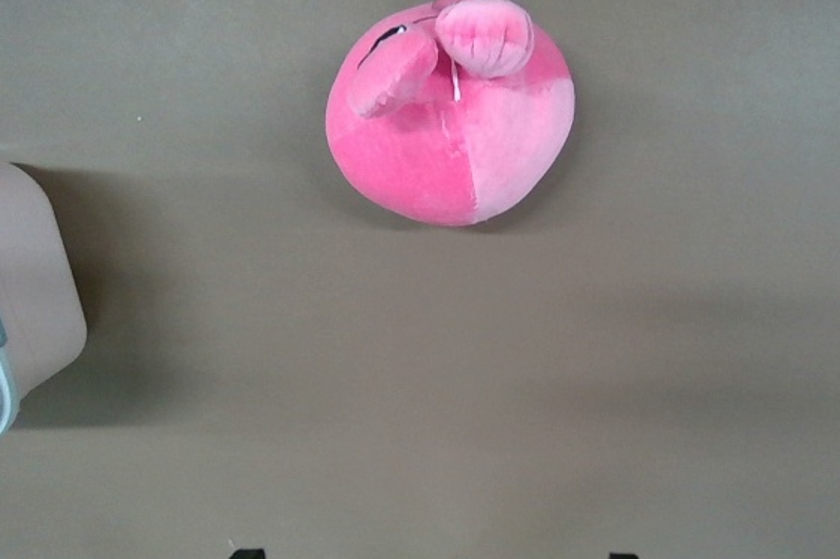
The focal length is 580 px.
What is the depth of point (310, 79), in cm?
48.9
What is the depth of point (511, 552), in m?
0.666
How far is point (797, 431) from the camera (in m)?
0.614
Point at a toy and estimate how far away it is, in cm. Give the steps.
Position in the image: (449, 123)
Endpoints: (369, 29), (531, 190)
Apparent size = √((531 - 369)² + (190 - 29)²) = 228 px
Real size ≈ 15.8 cm
Distance from the camera = focal length × real size / apparent size = 580 × 15.8 / 228 = 40.2 cm
